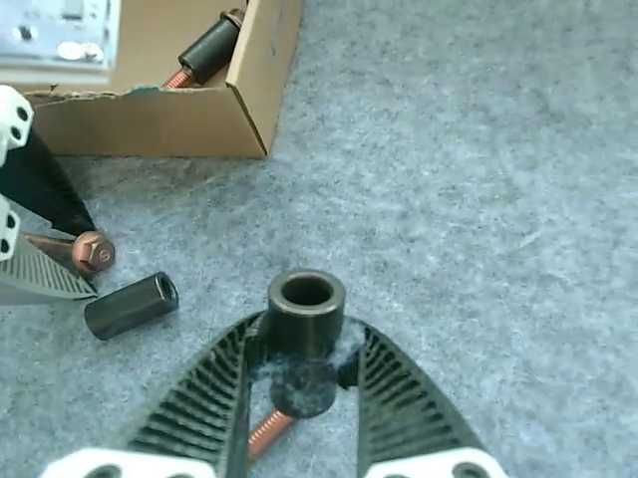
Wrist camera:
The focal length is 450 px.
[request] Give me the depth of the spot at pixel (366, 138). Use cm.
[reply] 21.7
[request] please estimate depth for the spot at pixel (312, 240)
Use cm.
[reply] 19.8
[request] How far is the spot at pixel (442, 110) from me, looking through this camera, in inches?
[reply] 8.5
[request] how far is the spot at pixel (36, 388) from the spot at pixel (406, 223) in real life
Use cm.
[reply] 17.3
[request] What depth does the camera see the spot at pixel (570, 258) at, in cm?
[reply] 17.5
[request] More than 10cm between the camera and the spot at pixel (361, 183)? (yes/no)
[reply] Yes
